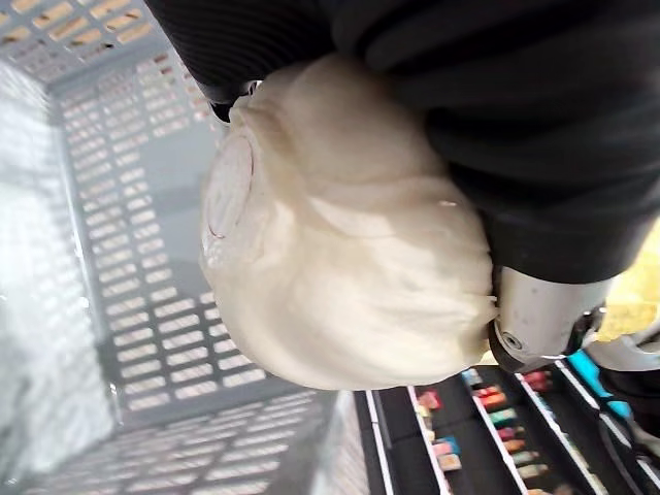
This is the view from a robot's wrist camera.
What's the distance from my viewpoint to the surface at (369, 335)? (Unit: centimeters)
8.5 cm

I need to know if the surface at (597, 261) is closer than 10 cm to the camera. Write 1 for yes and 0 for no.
1

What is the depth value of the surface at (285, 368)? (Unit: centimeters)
10.0 cm

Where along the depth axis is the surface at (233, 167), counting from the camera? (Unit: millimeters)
88 mm

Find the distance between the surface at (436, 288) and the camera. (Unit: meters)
0.081 m

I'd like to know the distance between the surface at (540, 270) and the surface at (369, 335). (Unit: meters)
0.044 m

